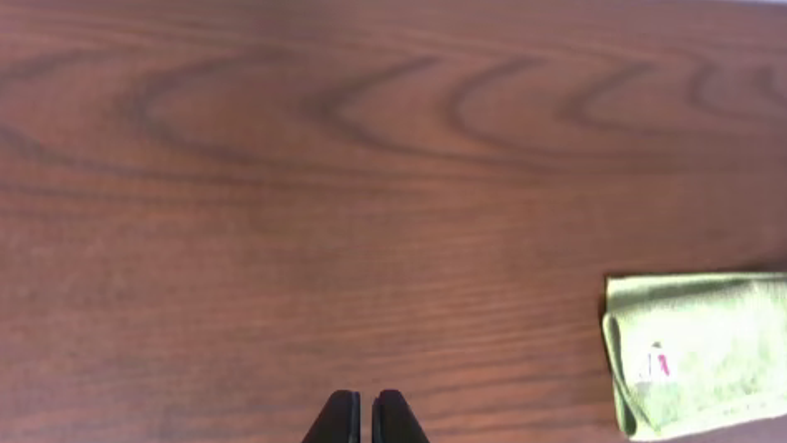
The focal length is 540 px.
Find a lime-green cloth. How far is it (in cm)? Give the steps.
Pixel: (741, 347)
Edges: (745, 274), (749, 420)
Span in the image = √((749 − 745)² + (420 − 274)²) = 146 px
True span ≈ 11.4 cm
Depth = focal length × true span ÷ span in the image = 540 × 11.4 ÷ 146 = 42.2 cm
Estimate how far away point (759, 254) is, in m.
0.45
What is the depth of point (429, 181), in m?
0.36
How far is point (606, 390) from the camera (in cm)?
37.9
